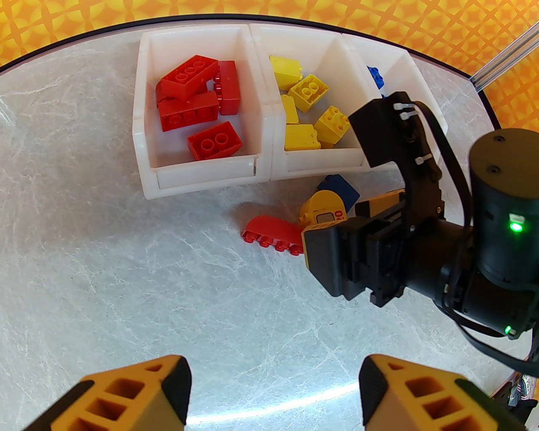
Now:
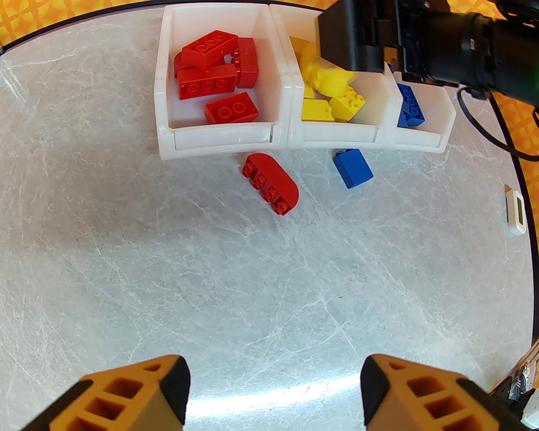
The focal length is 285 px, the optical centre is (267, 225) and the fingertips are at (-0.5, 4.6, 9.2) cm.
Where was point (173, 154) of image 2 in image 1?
[157, 193]
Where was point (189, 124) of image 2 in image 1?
[172, 160]
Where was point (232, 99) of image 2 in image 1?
[214, 130]
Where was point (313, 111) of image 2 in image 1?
[298, 138]
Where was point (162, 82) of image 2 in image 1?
[140, 122]
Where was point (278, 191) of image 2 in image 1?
[264, 226]
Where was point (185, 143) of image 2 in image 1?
[168, 182]
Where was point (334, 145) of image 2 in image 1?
[321, 172]
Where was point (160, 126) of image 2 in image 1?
[141, 167]
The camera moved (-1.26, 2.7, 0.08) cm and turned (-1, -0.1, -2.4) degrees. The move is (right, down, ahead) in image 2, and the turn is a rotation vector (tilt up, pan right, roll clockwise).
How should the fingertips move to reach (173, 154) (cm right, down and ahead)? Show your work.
Same point in image 1: (157, 193)
Lens distortion: too large to triangulate
Depth by eye ~ 24.1 cm
Right of the camera ~ -8.6 cm
Down from the camera ~ -6.5 cm
From the fingertips = (right, down, depth) - fingertips = (-8.6, -6.5, 24.1) - (-0.5, 4.6, 9.2) = (-8.1, -11.1, 14.9) cm
Between the fingers? no
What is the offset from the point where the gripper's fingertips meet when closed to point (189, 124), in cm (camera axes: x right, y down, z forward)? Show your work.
Same point in image 1: (172, 160)
Lens distortion: too large to triangulate
Depth by eye ~ 28.0 cm
Right of the camera ~ -8.4 cm
Down from the camera ~ -10.8 cm
From the fingertips = (right, down, depth) - fingertips = (-8.4, -10.8, 28.0) - (-0.5, 4.6, 9.2) = (-7.9, -15.4, 18.8) cm
Between the fingers? no
